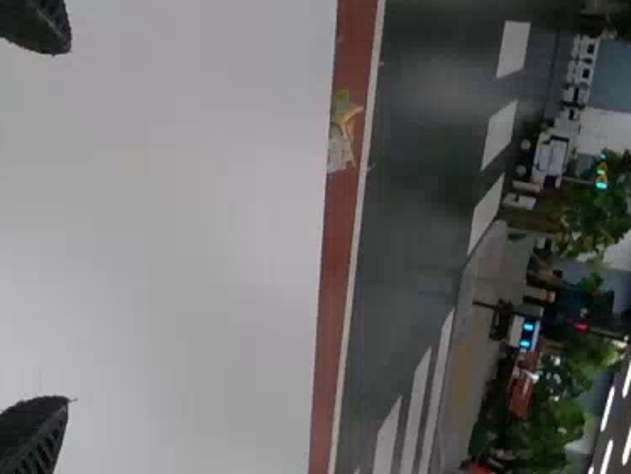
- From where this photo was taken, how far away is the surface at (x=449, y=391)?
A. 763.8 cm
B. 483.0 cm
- A
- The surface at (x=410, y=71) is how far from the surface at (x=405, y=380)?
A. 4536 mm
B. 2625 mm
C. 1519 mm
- B
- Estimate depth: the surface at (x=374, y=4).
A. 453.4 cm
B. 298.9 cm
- B
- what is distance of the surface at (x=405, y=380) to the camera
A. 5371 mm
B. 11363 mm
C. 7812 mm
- A
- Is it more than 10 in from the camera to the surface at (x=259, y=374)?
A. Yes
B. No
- A
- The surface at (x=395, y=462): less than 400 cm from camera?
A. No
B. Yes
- A
